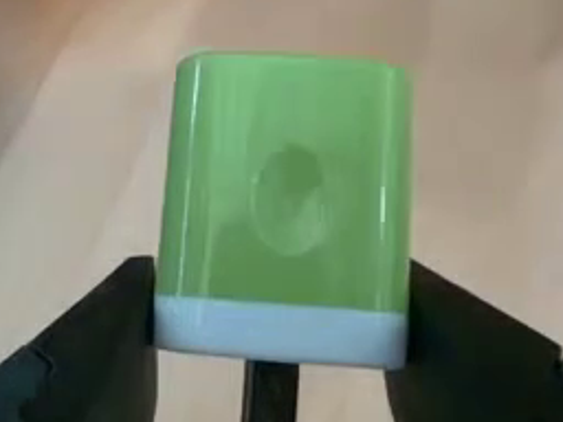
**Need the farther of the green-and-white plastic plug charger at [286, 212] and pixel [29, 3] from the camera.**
Pixel [29, 3].

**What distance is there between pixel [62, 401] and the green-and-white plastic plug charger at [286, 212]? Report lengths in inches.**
1.5 inches.

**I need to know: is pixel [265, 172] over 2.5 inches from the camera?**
Yes.

